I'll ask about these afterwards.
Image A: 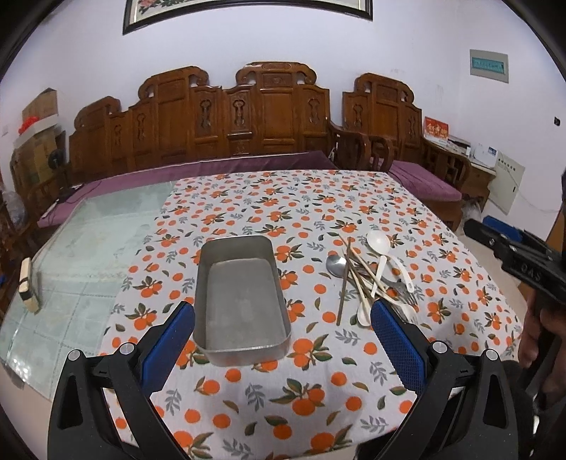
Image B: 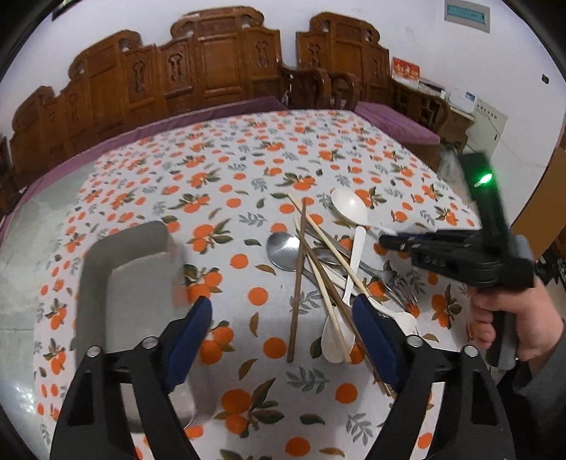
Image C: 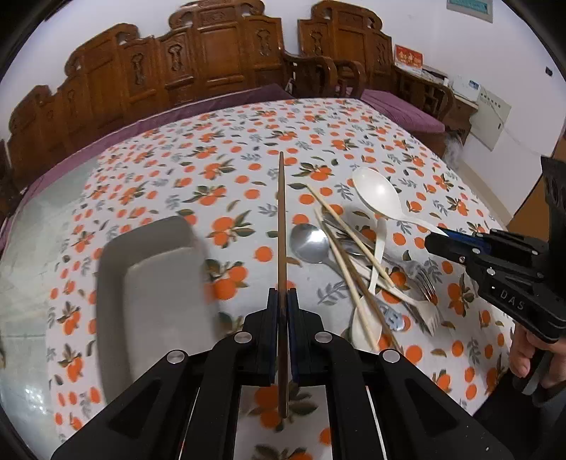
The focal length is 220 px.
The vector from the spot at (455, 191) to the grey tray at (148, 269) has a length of 54.1 cm.
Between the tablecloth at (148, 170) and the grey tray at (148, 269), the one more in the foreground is the grey tray.
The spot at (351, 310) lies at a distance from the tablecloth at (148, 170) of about 42.4 cm.
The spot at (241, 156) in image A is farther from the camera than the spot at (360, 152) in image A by 33.5 cm.
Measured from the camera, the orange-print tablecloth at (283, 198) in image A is 61.1 cm away.
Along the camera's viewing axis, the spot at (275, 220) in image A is 52.2 cm out.
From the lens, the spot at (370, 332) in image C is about 18.8 cm away.
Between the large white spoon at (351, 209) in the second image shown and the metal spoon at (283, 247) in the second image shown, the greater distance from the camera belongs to the large white spoon.
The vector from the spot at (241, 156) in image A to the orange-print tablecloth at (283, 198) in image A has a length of 79.2 cm.
